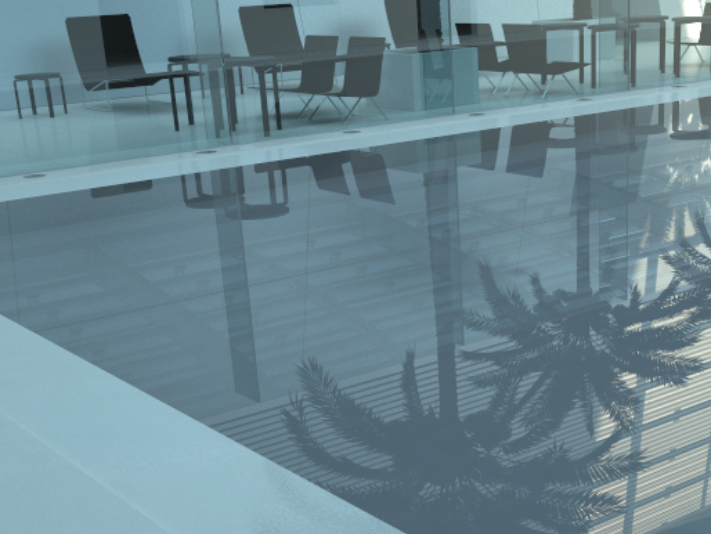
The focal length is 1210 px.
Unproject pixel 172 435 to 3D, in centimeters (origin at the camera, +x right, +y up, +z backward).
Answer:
(-70, -65, -467)

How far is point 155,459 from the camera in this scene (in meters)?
4.41

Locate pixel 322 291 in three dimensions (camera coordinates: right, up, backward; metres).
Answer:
(-0.18, -0.14, -6.72)

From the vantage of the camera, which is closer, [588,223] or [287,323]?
[287,323]

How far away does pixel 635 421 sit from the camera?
4484 millimetres

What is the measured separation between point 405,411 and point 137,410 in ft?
3.64

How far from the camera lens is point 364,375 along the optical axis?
5240 mm

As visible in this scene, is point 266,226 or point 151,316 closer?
point 151,316

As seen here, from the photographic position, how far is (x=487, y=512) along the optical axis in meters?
3.80

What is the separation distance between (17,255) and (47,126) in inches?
138

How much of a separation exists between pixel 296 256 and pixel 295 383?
2466 millimetres

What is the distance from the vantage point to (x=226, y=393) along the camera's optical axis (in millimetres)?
5131

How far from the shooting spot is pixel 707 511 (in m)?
3.68

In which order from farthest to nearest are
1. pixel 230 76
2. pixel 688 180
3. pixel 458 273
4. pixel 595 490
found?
pixel 230 76 → pixel 688 180 → pixel 458 273 → pixel 595 490

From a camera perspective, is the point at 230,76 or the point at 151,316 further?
the point at 230,76

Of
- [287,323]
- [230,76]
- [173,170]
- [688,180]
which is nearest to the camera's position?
[287,323]

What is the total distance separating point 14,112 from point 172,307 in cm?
527

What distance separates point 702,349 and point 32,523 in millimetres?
2968

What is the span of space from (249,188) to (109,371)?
4.74 metres

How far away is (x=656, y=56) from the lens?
15.7 metres

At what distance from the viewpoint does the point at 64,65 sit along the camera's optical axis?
37.4ft

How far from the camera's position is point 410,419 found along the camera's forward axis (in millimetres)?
4672

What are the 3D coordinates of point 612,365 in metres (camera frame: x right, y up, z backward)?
(1.11, -0.43, -5.14)
